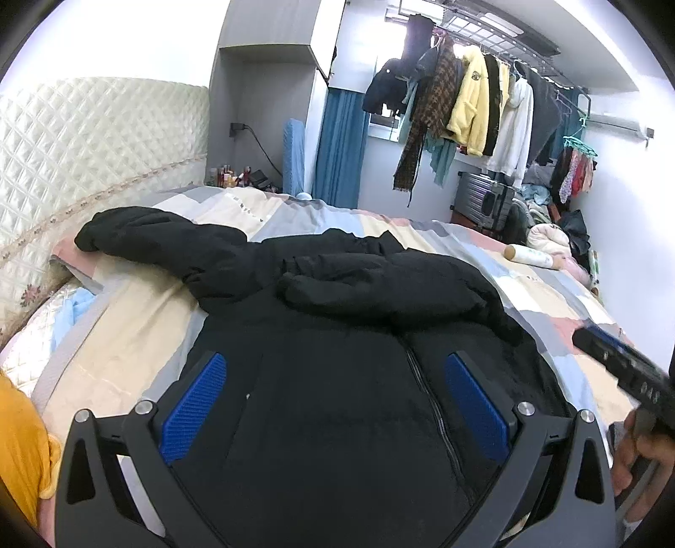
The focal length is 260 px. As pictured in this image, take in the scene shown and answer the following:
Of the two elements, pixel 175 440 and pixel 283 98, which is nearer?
pixel 175 440

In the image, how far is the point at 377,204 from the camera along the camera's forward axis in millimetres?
2378

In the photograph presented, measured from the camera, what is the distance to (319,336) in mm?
356

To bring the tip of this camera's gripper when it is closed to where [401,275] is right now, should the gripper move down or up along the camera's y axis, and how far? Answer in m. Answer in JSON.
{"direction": "up", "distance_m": 0.038}

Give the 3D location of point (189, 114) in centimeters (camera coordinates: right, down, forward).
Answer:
(-58.1, -65.5, 76.9)

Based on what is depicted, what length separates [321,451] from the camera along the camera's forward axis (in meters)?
0.204

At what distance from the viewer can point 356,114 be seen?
187.2 centimetres

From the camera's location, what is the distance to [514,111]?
1118 millimetres

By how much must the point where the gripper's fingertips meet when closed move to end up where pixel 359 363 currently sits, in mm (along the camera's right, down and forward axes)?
(33, 74, 187)

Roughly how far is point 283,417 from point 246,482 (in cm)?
8.2

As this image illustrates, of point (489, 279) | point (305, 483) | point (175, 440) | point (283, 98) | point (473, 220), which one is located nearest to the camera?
point (175, 440)

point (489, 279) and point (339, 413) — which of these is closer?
point (339, 413)

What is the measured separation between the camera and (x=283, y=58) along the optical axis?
3.304 feet

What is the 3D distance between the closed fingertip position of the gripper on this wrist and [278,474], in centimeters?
15.5

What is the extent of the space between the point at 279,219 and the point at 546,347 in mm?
826

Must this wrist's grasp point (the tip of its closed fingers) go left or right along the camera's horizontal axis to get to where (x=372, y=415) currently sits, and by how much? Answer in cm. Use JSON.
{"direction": "right", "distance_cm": 4.1}

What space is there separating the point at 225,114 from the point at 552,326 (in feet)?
5.520

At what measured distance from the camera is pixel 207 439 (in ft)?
0.627

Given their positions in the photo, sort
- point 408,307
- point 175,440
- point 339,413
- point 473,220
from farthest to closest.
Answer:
1. point 473,220
2. point 408,307
3. point 339,413
4. point 175,440

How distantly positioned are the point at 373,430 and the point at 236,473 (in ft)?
0.466

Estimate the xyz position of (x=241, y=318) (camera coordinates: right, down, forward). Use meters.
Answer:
(-0.136, 0.061, 0.364)

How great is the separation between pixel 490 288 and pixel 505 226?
1863 mm

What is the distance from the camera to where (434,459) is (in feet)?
0.643

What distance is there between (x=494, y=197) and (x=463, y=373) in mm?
2139

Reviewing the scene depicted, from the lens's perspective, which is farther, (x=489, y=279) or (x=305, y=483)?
(x=489, y=279)

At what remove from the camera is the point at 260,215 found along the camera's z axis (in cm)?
78.5

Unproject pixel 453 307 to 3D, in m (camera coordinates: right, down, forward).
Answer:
(0.197, 0.049, 0.397)
